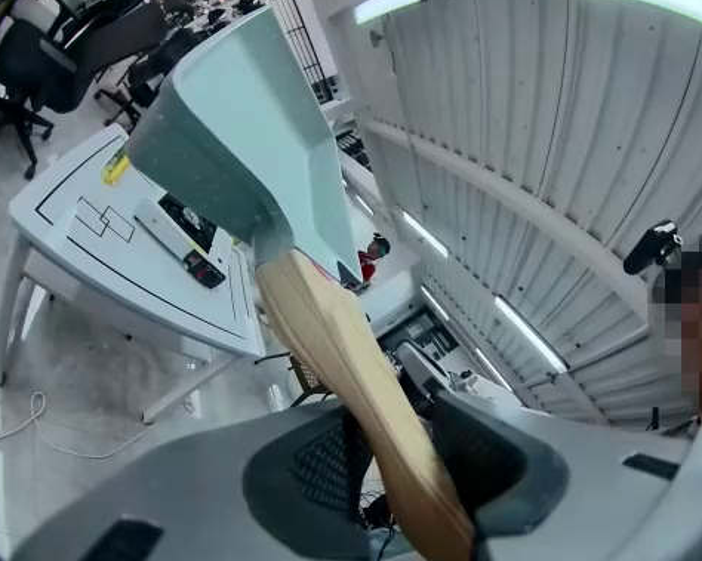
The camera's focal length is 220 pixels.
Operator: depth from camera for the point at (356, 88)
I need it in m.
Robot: Maybe 3.172 meters.
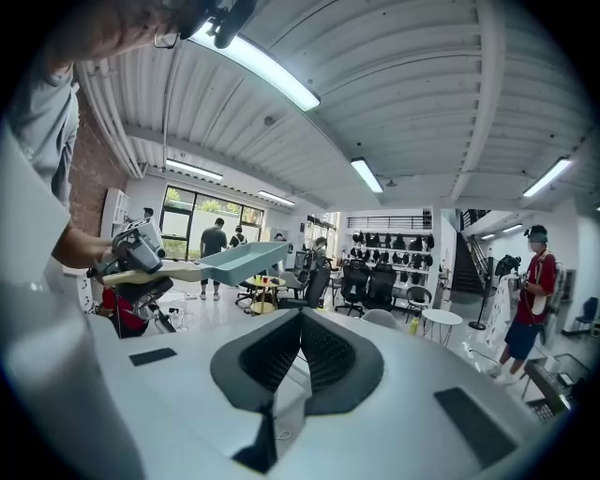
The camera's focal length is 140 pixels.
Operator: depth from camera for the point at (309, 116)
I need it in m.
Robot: Maybe 1.315 meters.
